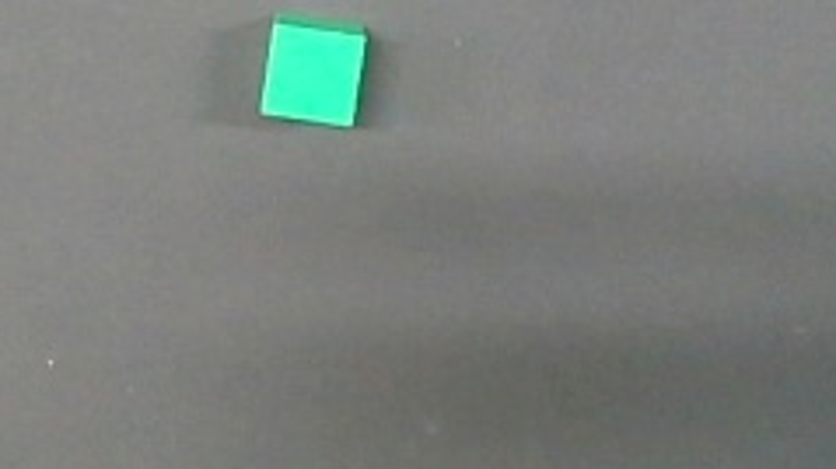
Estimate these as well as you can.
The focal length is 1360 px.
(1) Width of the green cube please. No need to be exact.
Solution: 4 centimeters or so.
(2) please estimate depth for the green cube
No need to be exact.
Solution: Depth: 52 centimeters.
